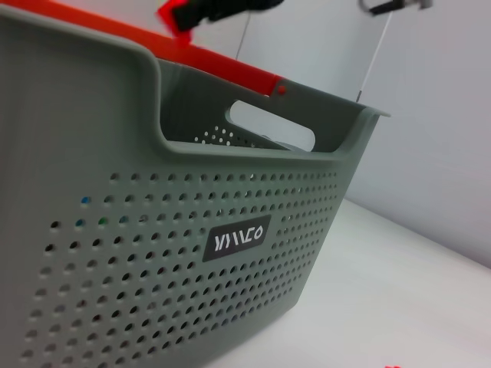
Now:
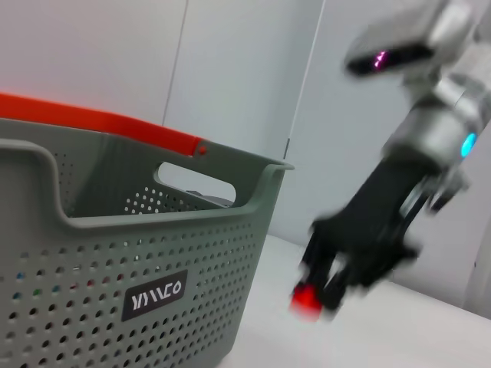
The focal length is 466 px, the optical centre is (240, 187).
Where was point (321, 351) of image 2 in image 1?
[387, 316]
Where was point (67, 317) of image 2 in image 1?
[151, 250]
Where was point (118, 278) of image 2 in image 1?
[204, 215]
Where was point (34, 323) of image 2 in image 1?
[117, 253]
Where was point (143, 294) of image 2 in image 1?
[225, 236]
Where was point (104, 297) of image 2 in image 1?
[189, 234]
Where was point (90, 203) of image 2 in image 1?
hidden
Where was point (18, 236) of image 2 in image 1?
[110, 153]
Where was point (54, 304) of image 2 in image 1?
[140, 235]
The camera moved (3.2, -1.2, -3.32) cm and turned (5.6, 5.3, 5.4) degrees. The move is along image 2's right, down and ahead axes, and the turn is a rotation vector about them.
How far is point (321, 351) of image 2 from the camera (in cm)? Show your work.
Match in image 1: (387, 316)
Lens distortion: small
Corrected for the turn = (387, 316) rotated by (-5.6, -5.3, -5.4) degrees = (358, 350)
Disparity in x = 358 − 321 = 37 px
Pixels from centre = 358 − 240 = 118 px
Depth = (focal length × move right − pixels from centre × move ahead) / disparity = (466 × 3.2 − 118 × (-3.32)) / 37 = (1491.2 − (-391.76)) / 37 = 1882.96 / 37 = 50.9 cm
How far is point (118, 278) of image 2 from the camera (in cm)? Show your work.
Match in image 1: (204, 215)
Lens distortion: small
Corrected for the turn = (204, 215) rotated by (-5.6, -5.3, -5.4) degrees = (165, 267)
Disparity in x = 165 − 118 = 47 px
Pixels from centre = 165 − 240 = -75 px
Depth = (focal length × move right − pixels from centre × move ahead) / disparity = (466 × 3.2 − (-75) × (-3.32)) / 47 = (1491.2 − 249) / 47 = 1242.2 / 47 = 26.4 cm
